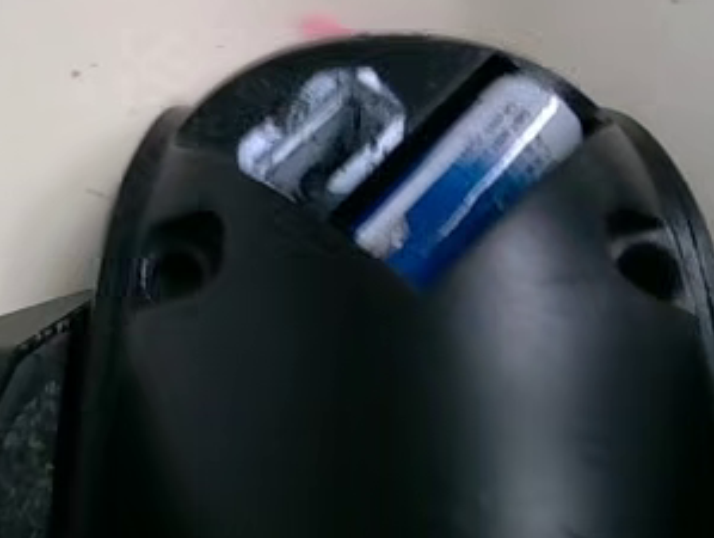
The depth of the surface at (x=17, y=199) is 118 mm.
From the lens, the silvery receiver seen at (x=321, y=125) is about 94 mm away.
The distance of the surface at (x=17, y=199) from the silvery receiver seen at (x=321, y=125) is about 47 mm.
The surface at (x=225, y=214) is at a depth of 90 mm.
